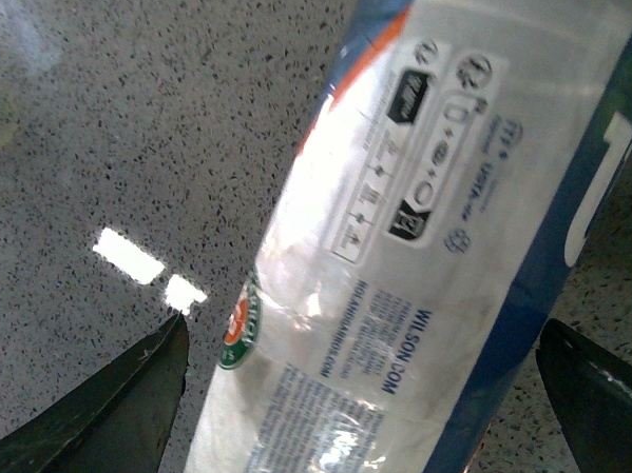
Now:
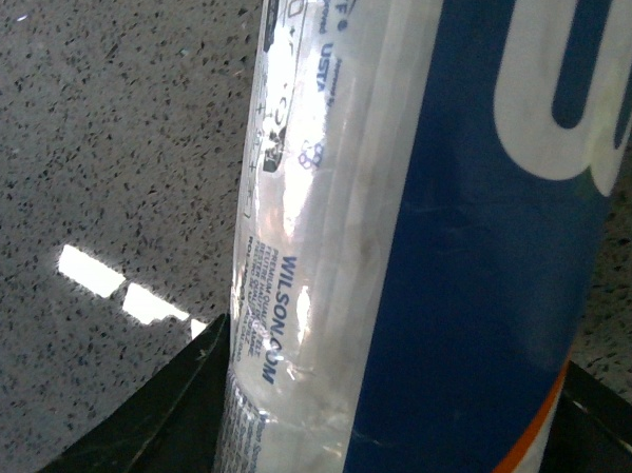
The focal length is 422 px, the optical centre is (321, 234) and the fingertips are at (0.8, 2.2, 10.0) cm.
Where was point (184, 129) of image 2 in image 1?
[265, 124]
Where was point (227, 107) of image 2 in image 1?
[304, 108]
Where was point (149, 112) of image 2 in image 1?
[235, 108]
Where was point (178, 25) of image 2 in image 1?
[266, 35]
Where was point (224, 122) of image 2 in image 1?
[301, 120]
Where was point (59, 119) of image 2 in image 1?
[155, 111]
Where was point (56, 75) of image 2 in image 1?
[155, 73]
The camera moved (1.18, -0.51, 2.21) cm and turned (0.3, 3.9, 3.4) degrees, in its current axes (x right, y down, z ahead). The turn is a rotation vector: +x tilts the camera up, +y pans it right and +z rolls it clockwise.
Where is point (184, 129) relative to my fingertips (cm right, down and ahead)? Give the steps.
Same point in image 1: (265, 124)
Lens distortion: small
Corrected for the turn = (265, 124) rotated by (-0.3, -3.9, -3.4) degrees = (229, 129)
Disparity in x = 229 - 184 = 45 px
Pixels from centre = 229 - 321 = -92 px
Depth = (focal length · move right - pixels from centre · move ahead) / disparity = (422 · 1.18 - (-92) · 2.21) / 45 = (497.96 - (-203.32)) / 45 = 701.28 / 45 = 15.6 cm
Right of the camera = (x - centre x) · depth / focal length = (184 - 321) · 15.6 / 422 = -5.1 cm
Down from the camera = (y - centre y) · depth / focal length = (129 - 234) · 15.6 / 422 = -3.9 cm
From the fingertips = (right, down, depth) - fingertips = (-5.1, -3.9, 15.6) - (0.8, 2.2, 10.0) = (-5.9, -6.1, 5.6) cm
Between the fingers? no
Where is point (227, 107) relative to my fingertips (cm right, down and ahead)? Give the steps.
Same point in image 1: (304, 108)
Lens distortion: small
Corrected for the turn = (304, 108) rotated by (-0.3, -3.9, -3.4) degrees = (268, 112)
Disparity in x = 268 - 227 = 41 px
Pixels from centre = 268 - 321 = -53 px
Depth = (focal length · move right - pixels from centre · move ahead) / disparity = (422 · 1.18 - (-53) · 2.21) / 41 = (497.96 - (-117.13)) / 41 = 615.09 / 41 = 15.0 cm
Right of the camera = (x - centre x) · depth / focal length = (227 - 321) · 15.0 / 422 = -3.3 cm
Down from the camera = (y - centre y) · depth / focal length = (107 - 234) · 15.0 / 422 = -4.5 cm
From the fingertips = (right, down, depth) - fingertips = (-3.3, -4.5, 15.0) - (0.8, 2.2, 10.0) = (-4.1, -6.7, 5.0) cm
Between the fingers? no
